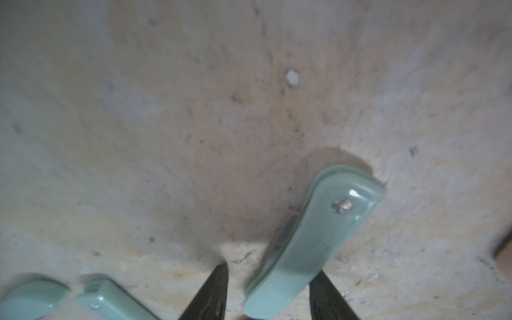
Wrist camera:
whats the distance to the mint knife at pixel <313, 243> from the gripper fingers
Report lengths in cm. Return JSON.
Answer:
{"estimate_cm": 3.9}
